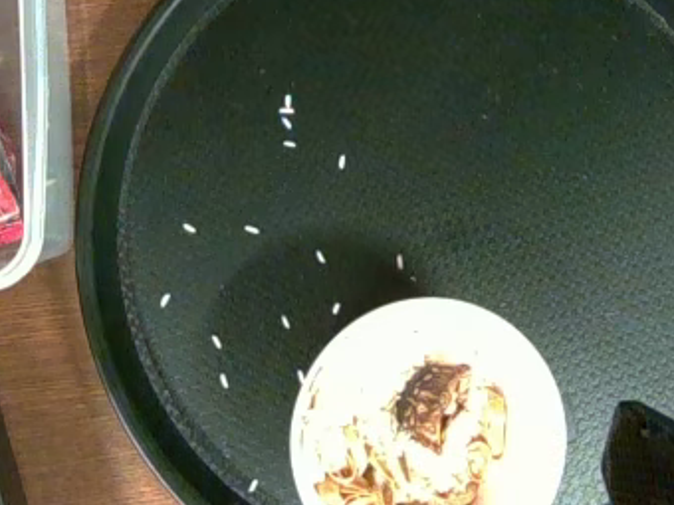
[request] how far is the hand from the bowl seen at column 427, row 432 at the finger tips
(A) 21.4 cm
(B) 10.3 cm
(C) 4.9 cm
[reply] (A)
